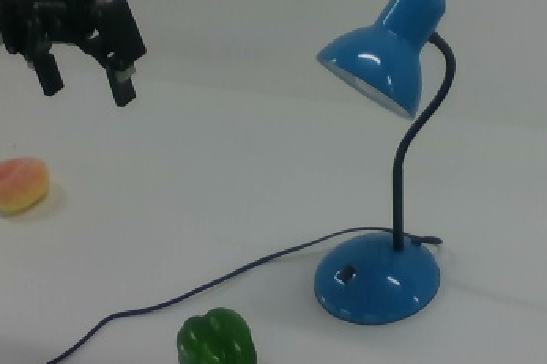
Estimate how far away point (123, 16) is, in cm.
83.2
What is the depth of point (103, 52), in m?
0.847
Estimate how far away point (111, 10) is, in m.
0.819
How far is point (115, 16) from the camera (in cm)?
82.4
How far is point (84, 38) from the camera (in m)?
0.843
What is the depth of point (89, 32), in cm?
85.6
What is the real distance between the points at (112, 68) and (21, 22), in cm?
11.9
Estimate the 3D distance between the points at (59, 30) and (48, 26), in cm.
2.3
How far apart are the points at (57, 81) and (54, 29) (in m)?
0.080
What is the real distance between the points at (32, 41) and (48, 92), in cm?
6.1
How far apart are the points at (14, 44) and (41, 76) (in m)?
0.038
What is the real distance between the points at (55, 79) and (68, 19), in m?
0.101
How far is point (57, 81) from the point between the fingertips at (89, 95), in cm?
4.4
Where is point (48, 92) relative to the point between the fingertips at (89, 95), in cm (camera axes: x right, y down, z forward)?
-4.2, -0.4, 1.3
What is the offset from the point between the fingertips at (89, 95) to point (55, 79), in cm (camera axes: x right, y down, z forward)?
-3.6, -1.6, 1.9
